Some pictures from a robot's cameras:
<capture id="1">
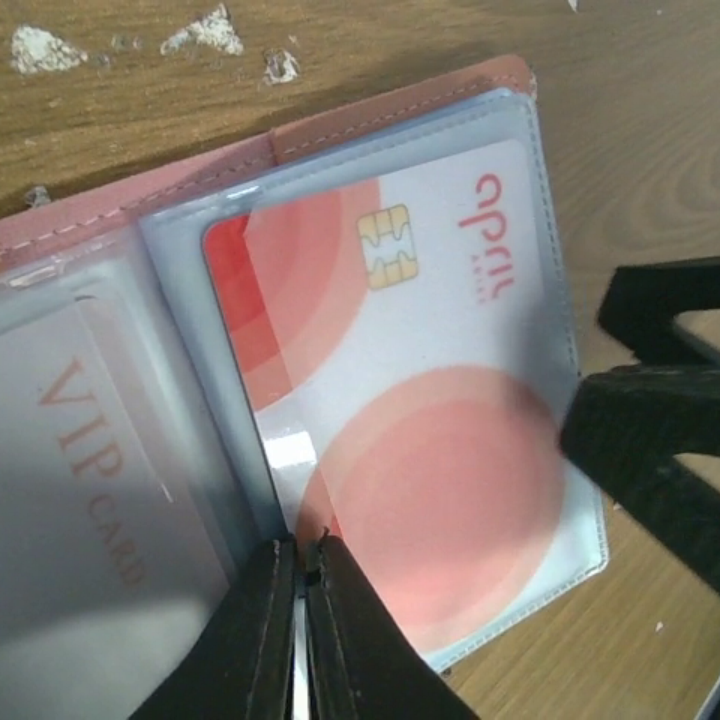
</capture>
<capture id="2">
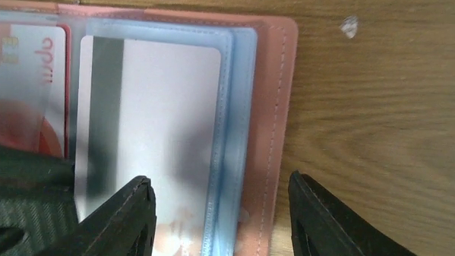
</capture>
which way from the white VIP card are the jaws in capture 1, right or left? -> Right
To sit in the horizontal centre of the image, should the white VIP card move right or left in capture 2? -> Right
